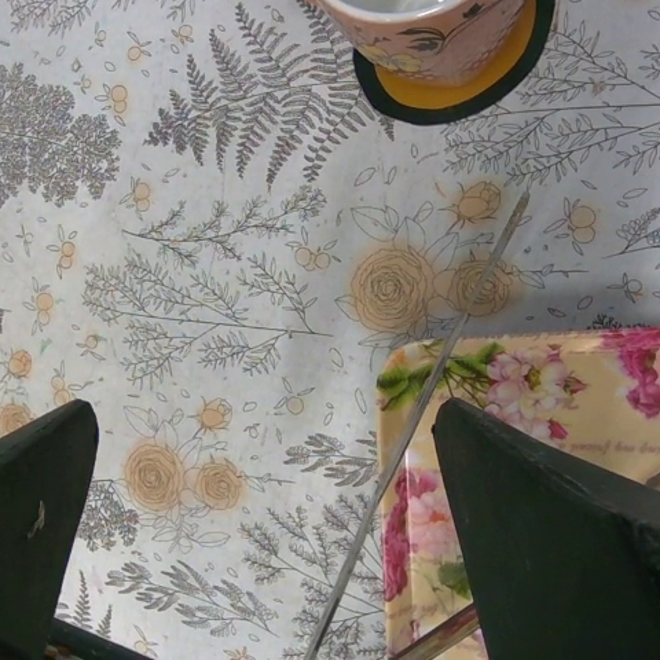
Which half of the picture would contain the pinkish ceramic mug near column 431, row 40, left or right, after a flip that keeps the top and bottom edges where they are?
left
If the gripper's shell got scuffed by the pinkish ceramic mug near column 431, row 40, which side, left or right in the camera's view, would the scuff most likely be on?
right
